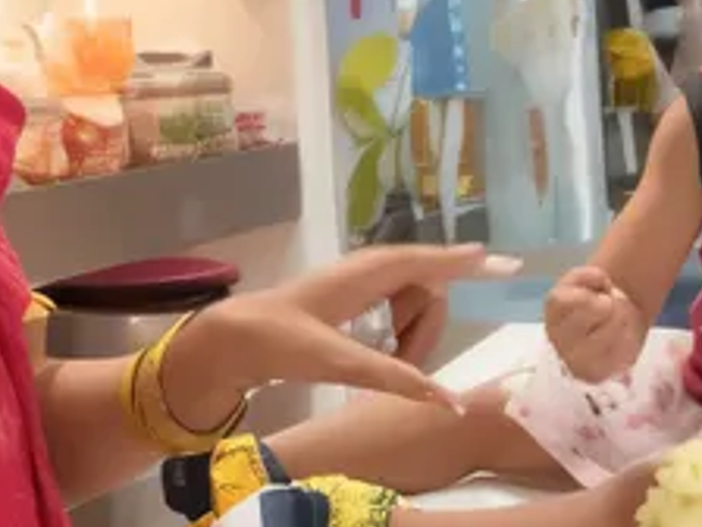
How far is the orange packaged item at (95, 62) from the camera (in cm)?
246.5
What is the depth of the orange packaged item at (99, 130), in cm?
244.1
